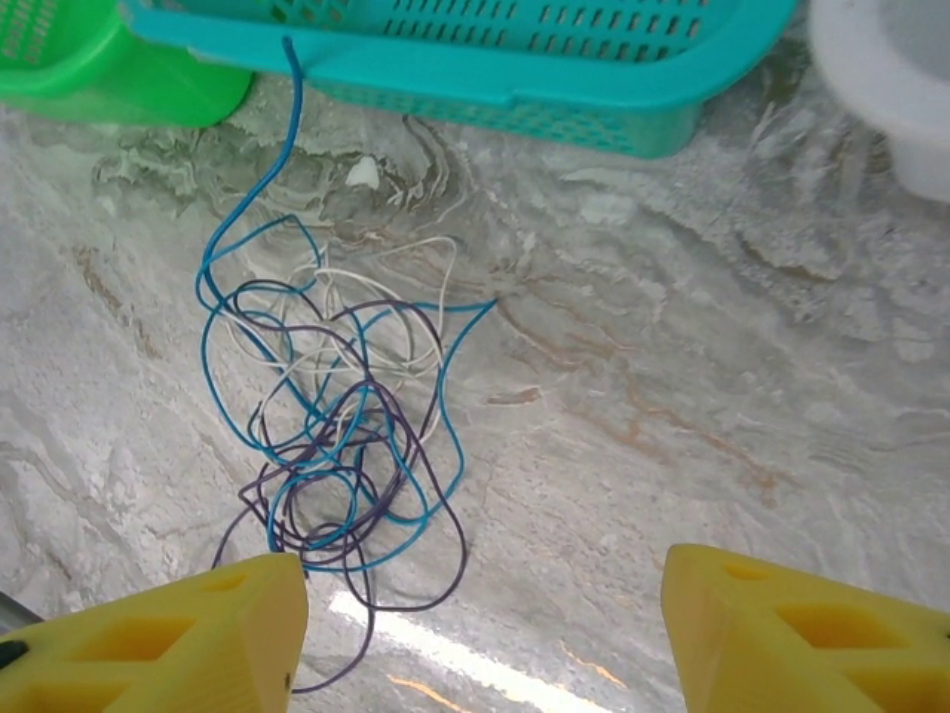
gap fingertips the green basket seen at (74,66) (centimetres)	29.5
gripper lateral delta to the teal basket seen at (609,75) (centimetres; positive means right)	3.4
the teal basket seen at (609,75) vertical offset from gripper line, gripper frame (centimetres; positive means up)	7.4
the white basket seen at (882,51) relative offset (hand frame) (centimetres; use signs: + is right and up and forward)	[8.8, 7.9, 7.3]
